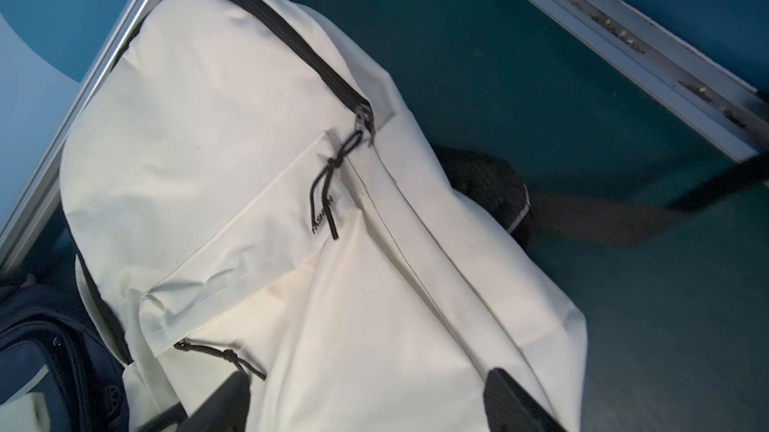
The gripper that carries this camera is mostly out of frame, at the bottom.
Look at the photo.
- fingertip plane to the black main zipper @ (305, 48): 7 inches
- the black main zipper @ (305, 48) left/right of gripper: left
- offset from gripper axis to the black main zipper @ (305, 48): left 2 inches, up 4 inches
